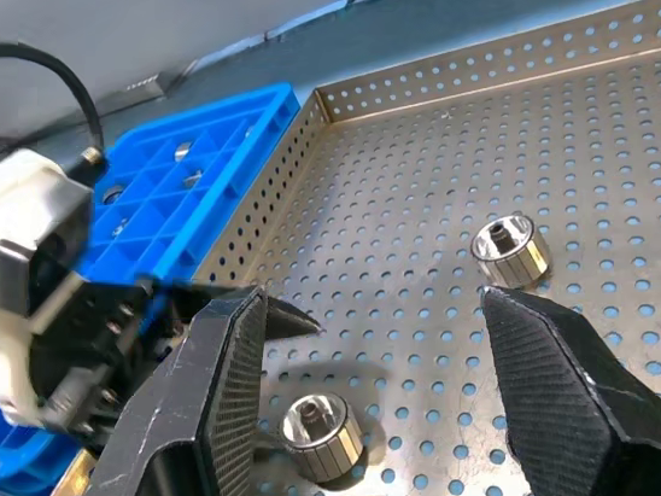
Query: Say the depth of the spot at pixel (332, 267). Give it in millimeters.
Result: 327 millimeters
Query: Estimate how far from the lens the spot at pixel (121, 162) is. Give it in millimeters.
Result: 524 millimeters
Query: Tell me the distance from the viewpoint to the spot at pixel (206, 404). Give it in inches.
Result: 2.5 inches
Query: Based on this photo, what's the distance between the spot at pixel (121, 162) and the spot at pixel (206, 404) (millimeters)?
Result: 521 millimeters
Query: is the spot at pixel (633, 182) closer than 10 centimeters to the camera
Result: No
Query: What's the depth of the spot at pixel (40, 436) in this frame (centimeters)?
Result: 21.6 centimeters
